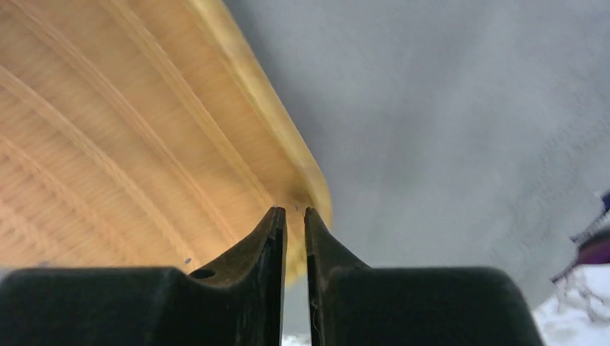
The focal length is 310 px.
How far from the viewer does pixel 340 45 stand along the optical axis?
0.15 meters

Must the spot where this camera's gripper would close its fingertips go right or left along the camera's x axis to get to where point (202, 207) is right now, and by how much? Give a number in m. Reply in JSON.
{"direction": "left", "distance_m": 0.055}

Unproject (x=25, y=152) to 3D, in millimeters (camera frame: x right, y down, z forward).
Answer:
(-141, -11, 155)

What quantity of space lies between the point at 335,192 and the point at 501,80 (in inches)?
4.27

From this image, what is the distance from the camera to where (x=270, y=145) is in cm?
16.2

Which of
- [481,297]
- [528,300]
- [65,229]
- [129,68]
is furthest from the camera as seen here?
[528,300]

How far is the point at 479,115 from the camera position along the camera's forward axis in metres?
0.17

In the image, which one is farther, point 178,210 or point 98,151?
point 178,210

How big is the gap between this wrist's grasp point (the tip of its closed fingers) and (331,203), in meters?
0.05

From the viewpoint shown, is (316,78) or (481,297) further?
(316,78)

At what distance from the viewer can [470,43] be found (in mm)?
152

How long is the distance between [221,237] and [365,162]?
0.10 meters

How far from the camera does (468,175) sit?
19.4 cm

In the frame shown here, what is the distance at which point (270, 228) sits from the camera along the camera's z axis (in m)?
0.11

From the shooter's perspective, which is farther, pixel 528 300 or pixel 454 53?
pixel 528 300

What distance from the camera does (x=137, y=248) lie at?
18.8cm

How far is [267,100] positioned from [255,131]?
0.69 inches

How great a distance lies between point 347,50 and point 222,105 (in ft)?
0.22

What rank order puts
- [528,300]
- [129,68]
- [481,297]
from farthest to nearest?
[528,300] > [129,68] > [481,297]

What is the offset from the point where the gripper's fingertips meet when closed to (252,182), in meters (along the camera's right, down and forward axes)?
(-0.025, -0.014, 0.023)

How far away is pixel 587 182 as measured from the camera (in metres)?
0.21

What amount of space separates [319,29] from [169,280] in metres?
0.14

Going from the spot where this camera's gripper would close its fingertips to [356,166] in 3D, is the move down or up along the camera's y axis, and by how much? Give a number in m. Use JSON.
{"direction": "up", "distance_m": 0.024}

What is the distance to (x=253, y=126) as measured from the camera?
0.518 ft

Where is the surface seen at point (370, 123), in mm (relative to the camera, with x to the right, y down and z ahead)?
(35, -28, 169)

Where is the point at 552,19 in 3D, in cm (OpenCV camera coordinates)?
(11.9, -7.5, 15.0)

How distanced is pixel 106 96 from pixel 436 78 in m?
0.16
